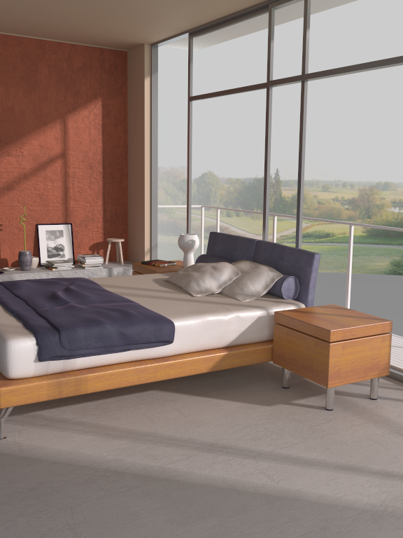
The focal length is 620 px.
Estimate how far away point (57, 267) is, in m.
7.988
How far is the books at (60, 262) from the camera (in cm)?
798.4
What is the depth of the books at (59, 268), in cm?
798.7
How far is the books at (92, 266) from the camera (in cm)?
819.6
